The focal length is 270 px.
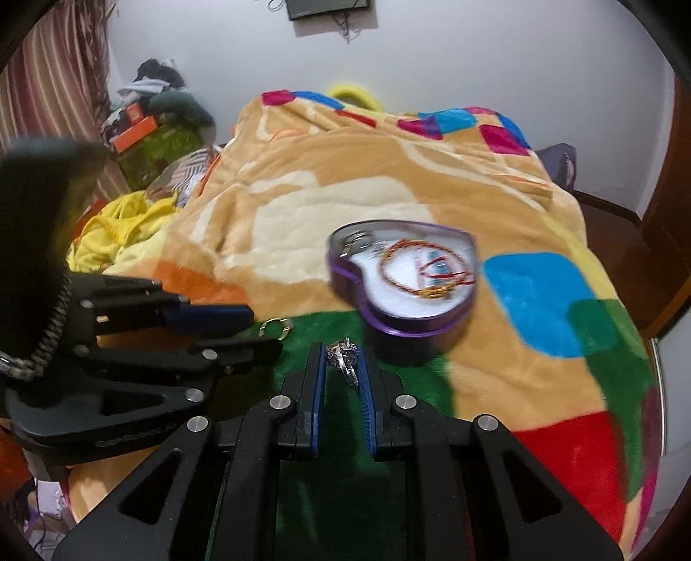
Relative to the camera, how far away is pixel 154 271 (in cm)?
18.5

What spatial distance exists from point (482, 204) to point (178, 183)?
106.6 centimetres

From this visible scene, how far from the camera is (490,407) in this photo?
0.355 feet

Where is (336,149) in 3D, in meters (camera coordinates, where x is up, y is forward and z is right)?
(0.169, 0.300, 0.000)

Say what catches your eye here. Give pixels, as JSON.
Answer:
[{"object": "gold ring", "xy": [275, 327]}, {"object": "silver ring", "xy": [343, 357]}]

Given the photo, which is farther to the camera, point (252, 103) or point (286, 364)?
point (252, 103)

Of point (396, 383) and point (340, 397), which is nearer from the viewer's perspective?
point (396, 383)

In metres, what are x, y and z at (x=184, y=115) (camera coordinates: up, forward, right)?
(1.061, 1.205, -0.943)

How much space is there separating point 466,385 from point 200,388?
12.5 cm

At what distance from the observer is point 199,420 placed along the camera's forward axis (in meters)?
0.065

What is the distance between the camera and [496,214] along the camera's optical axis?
0.217m

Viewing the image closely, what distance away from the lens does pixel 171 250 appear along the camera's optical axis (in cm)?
19.7

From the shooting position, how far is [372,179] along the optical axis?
0.876ft

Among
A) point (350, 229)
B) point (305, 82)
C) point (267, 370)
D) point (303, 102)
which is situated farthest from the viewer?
point (305, 82)

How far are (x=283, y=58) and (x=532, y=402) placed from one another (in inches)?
62.83

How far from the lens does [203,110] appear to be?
1.262 m

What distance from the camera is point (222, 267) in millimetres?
208

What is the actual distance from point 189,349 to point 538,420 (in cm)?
17.6
